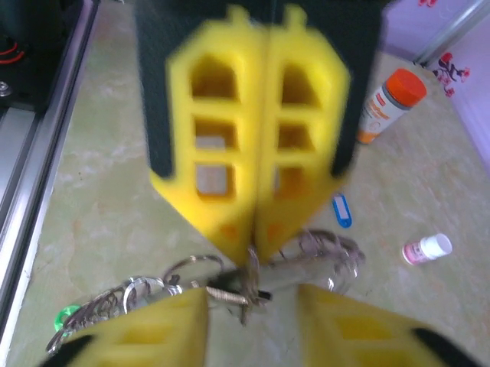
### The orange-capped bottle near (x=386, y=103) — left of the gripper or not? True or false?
false

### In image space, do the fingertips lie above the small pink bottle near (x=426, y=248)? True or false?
false

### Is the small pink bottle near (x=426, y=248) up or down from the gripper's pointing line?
down

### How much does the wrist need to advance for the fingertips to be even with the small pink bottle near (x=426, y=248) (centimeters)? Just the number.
22.4

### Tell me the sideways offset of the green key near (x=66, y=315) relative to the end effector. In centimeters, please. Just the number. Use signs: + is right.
-14.0

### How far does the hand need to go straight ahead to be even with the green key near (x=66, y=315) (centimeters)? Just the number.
9.4

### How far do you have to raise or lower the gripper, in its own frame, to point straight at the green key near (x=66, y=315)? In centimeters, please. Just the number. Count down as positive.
11.4

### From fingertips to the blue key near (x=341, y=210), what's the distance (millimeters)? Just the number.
309

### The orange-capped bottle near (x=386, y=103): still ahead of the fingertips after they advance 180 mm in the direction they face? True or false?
true

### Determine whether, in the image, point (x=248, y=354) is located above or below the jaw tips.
below

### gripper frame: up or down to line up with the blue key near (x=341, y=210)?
down

